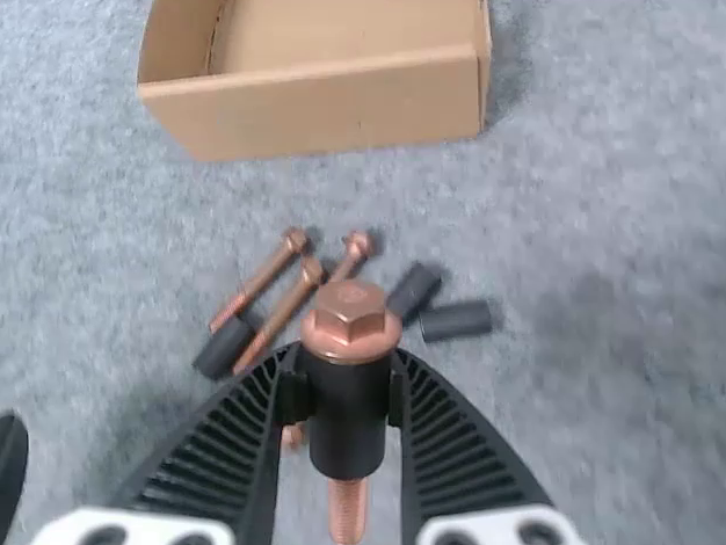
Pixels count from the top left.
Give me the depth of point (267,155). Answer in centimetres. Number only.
33.2
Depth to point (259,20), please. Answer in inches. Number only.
14.9
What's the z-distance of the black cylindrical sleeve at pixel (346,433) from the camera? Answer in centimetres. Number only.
11.8
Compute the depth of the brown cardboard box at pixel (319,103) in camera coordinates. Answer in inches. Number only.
11.1
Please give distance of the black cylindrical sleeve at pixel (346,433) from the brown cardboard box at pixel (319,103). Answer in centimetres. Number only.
20.7
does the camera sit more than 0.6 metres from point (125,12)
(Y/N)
N
